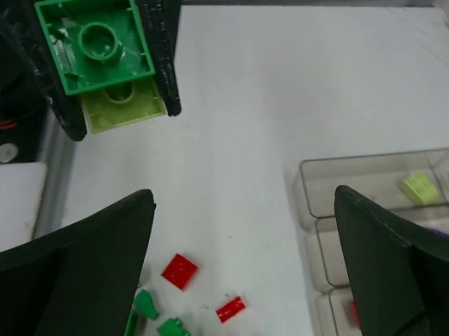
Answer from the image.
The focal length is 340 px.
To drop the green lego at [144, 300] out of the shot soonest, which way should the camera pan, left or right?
right
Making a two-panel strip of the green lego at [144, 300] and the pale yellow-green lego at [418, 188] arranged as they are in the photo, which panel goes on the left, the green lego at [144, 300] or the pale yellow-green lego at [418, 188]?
the green lego
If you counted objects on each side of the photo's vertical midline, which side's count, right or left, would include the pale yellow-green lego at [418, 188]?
right
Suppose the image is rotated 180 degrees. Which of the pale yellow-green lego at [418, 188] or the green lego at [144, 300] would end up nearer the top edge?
the green lego
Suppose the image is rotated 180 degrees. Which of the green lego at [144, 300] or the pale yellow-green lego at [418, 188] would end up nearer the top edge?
the green lego
